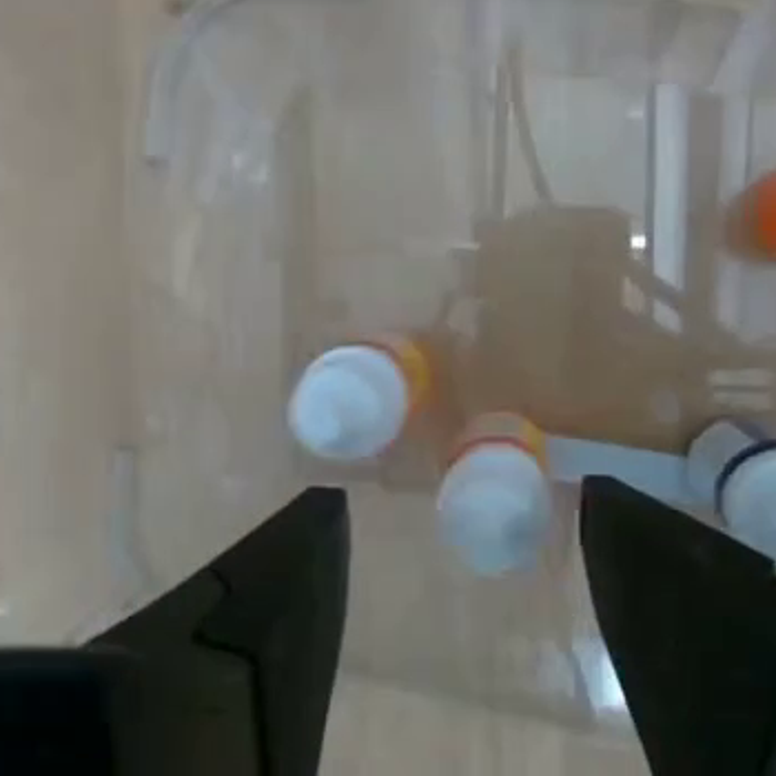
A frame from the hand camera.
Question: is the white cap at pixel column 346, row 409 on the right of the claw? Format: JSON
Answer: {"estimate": false}

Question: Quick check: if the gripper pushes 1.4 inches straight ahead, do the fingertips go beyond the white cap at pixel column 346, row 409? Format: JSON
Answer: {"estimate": true}

